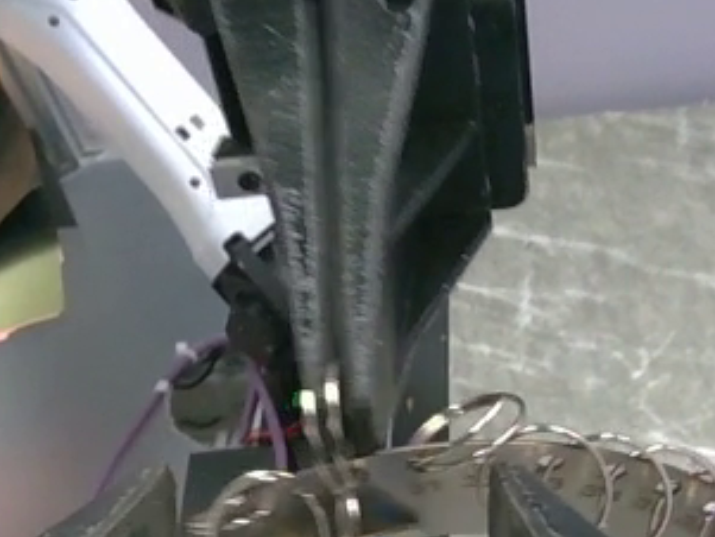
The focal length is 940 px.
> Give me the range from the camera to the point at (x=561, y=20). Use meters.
From where the picture was taken, the point at (x=561, y=20) is about 0.744 meters away.
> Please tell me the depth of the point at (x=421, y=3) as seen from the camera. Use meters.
From the lens, the point at (x=421, y=3) is about 0.172 meters away.
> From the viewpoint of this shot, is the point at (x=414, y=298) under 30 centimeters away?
yep
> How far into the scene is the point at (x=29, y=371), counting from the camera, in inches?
The estimated depth of the point at (x=29, y=371) from the camera is 26.5 inches.
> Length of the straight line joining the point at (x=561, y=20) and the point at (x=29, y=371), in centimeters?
The 3D distance between the point at (x=561, y=20) and the point at (x=29, y=371) comes to 48.2 centimeters.
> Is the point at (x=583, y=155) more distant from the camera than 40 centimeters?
yep
